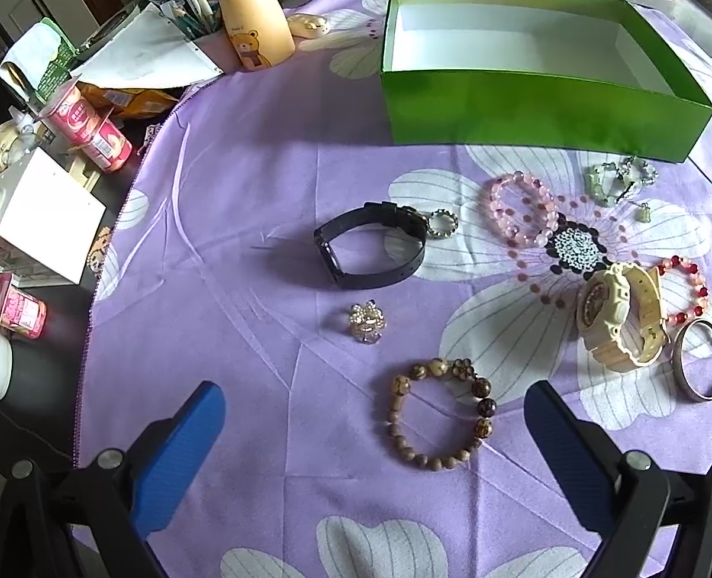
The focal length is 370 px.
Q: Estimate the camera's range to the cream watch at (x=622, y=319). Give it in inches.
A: 6.2 in
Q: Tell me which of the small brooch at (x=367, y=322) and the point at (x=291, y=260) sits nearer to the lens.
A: The small brooch at (x=367, y=322)
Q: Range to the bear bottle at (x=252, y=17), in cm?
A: 30.9 cm
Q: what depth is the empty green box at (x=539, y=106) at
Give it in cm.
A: 21.3 cm
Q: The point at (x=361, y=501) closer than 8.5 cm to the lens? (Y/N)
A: N
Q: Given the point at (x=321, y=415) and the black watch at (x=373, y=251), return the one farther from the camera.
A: The black watch at (x=373, y=251)
